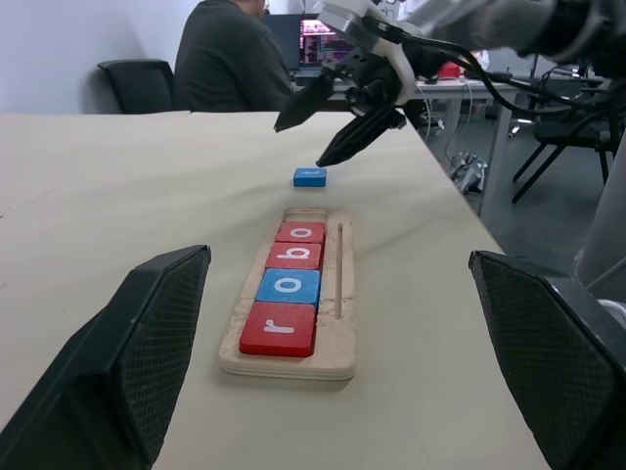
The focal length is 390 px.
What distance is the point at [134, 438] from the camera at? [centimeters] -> about 6.3 cm
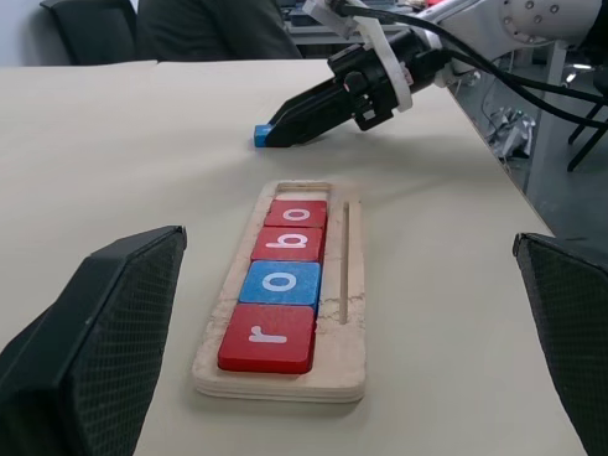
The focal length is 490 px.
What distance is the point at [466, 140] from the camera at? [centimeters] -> about 37.7 cm
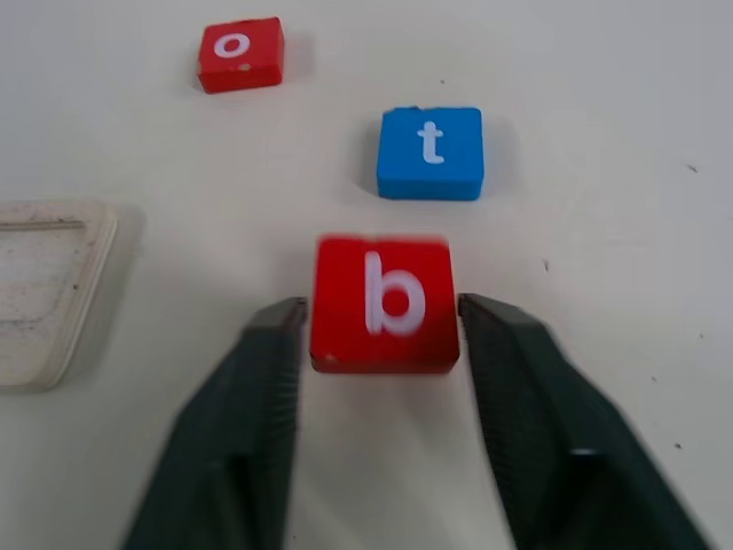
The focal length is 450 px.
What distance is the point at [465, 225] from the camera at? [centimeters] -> about 13.1 cm
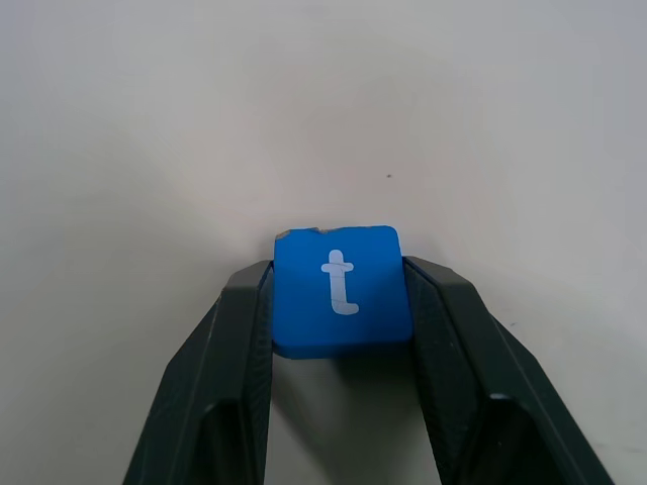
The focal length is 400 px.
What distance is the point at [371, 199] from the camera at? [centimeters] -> about 12.1 cm
